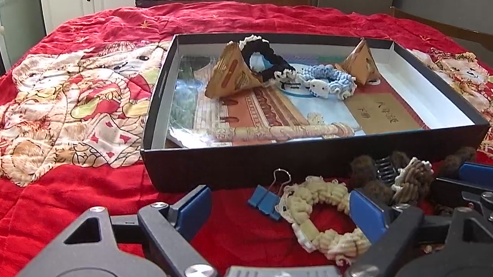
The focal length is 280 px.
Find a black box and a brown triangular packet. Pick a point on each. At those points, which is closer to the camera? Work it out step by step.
Black box: pixel (243, 166), depth: about 18.9 cm
Brown triangular packet: pixel (230, 77), depth: about 27.1 cm
Comparison: 18.9 < 27.1
Closer to the camera: black box
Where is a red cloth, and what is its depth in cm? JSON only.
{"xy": [264, 240], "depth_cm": 17.2}
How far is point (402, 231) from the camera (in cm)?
7.9
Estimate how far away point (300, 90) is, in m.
0.314
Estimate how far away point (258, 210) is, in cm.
18.9
